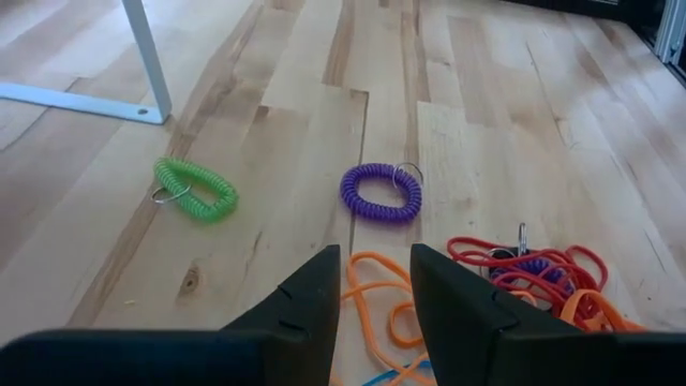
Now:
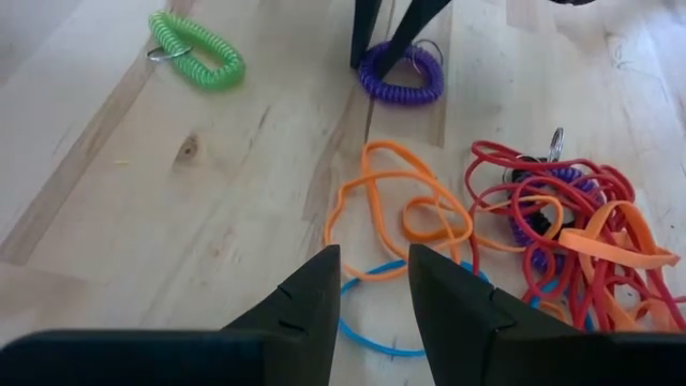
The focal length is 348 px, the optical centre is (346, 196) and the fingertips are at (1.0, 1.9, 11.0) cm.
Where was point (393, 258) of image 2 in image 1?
[385, 368]
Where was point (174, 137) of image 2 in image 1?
[177, 271]
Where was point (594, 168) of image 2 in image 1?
[560, 256]
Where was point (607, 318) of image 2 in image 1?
out of view
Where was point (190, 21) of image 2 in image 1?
[189, 162]
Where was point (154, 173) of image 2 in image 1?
[160, 308]
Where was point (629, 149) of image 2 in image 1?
[594, 224]
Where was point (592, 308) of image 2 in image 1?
out of view
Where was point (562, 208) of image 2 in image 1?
[535, 300]
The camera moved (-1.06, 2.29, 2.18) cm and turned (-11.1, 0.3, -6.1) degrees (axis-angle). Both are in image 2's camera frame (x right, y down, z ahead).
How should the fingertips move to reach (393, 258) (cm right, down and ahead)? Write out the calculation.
Match in image 1: (385, 368)
Lens distortion: small
With the camera's turn undone = (385, 368) rotated by (11.1, -0.3, 6.1) degrees = (367, 293)
Parallax in y = 293 - 258 = 35 px
Pixels from centre = 293 - 196 = 97 px
Depth = (focal length * move down - pixels from centre * move ahead) / parallax = (348 * 2.29 - 97 * 2.18) / 35 = (796.92 - 211.46) / 35 = 585.46 / 35 = 16.7 cm
Right of the camera = (x - centre x) * depth / focal length = (393 - 346) * 16.7 / 348 = 2.3 cm
Down from the camera = (y - centre y) * depth / focal length = (258 - 196) * 16.7 / 348 = 3.0 cm
Offset = (right, down, depth) - fingertips = (2.3, 3.0, 16.7) - (1.0, 1.9, 11.0) = (1.3, 1.1, 5.7) cm
Between the fingers? no
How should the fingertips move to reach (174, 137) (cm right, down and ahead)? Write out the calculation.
Match in image 1: (177, 271)
Lens distortion: small
With the camera's turn undone = (177, 271) rotated by (11.1, -0.3, 6.1) degrees = (174, 185)
Parallax in y = 185 - 137 = 48 px
Pixels from centre = 185 - 196 = -11 px
Depth = (focal length * move down - pixels from centre * move ahead) / parallax = (348 * 2.29 - (-11) * 2.18) / 48 = (796.92 - (-23.98)) / 48 = 820.9 / 48 = 17.1 cm
Right of the camera = (x - centre x) * depth / focal length = (174 - 346) * 17.1 / 348 = -8.5 cm
Down from the camera = (y - centre y) * depth / focal length = (137 - 196) * 17.1 / 348 = -2.9 cm
Offset = (right, down, depth) - fingertips = (-8.5, -2.9, 17.1) - (1.0, 1.9, 11.0) = (-9.5, -4.8, 6.1) cm
Between the fingers? no
